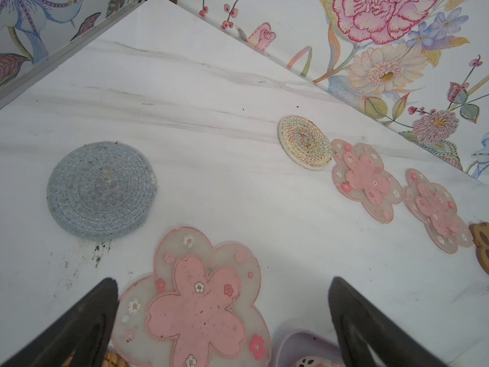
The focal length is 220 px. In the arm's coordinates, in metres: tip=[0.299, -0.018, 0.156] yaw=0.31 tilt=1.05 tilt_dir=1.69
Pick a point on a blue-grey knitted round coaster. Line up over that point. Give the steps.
Blue-grey knitted round coaster: at (102, 187)
Spot straight below the gripper: (174, 304)
Offset right in the image ~ -0.091 m
Offset up in the image ~ 0.104 m
Image right, in the arm's axes = (cos(yaw), sin(yaw)) = (cos(0.31), sin(0.31)) = (0.952, 0.305)
Image up, in the arm's axes = (-sin(yaw), cos(yaw)) = (-0.305, 0.952)
Move = offset right * image right + offset up * image up = -0.091 * (0.952, 0.305) + 0.104 * (-0.305, 0.952) = (-0.118, 0.071) m
Goal = tip + move = (0.299, -0.018) + (-0.118, 0.071) = (0.181, 0.053) m
Length of the move = sqrt((-0.118)**2 + 0.071**2) = 0.138 m
Lined up already (within 0.02 m)? 0.138 >= 0.02, so no
